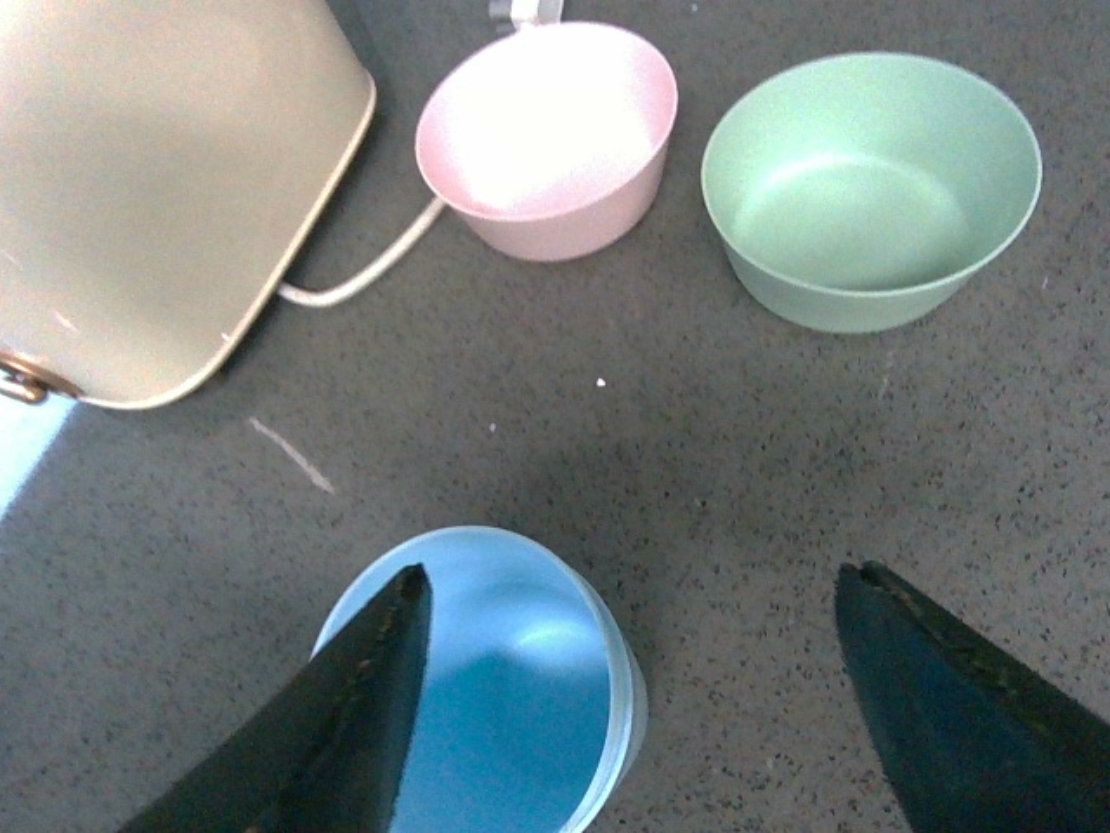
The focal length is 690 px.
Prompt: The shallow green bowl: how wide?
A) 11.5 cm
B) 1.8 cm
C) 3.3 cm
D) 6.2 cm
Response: A) 11.5 cm

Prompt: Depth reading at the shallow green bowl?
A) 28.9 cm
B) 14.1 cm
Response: A) 28.9 cm

